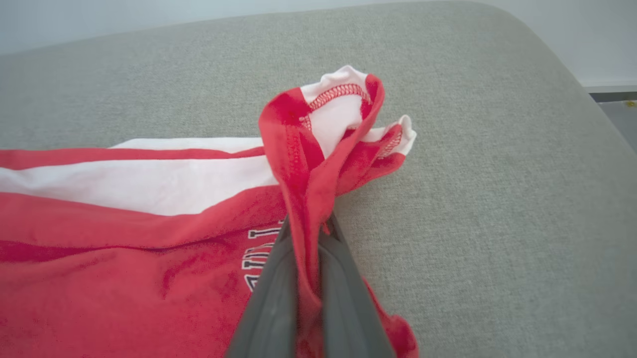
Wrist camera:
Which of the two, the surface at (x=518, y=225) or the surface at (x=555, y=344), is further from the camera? the surface at (x=518, y=225)
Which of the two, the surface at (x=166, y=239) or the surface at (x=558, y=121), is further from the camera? the surface at (x=558, y=121)
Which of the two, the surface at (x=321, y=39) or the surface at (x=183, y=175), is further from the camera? the surface at (x=321, y=39)
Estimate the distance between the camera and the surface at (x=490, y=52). roughly 220 mm
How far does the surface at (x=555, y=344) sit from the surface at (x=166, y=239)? roughly 212 mm
